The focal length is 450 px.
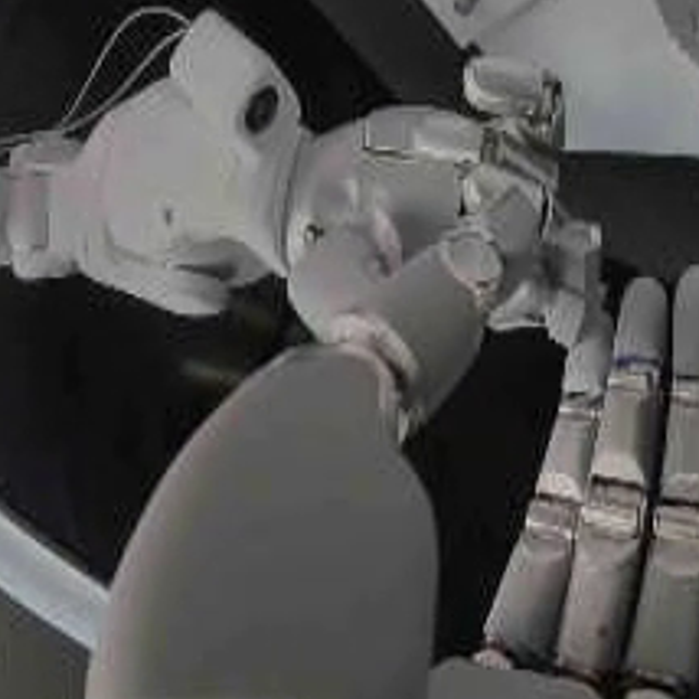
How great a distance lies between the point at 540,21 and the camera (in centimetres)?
23.9

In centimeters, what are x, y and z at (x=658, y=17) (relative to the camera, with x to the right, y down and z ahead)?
(13.6, -13.4, 15.5)

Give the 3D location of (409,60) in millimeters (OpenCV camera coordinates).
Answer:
(62, -287, 507)

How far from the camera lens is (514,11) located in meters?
0.244

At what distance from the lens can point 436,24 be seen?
1.247 feet

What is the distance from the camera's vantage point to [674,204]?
0.257 meters

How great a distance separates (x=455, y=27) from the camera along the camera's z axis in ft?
1.041

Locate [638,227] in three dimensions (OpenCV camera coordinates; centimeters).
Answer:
(24.8, -9.4, 32.9)

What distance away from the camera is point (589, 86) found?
248 millimetres

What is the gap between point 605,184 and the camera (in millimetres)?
331

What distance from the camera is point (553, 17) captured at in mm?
226

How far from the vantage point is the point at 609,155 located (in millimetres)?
292
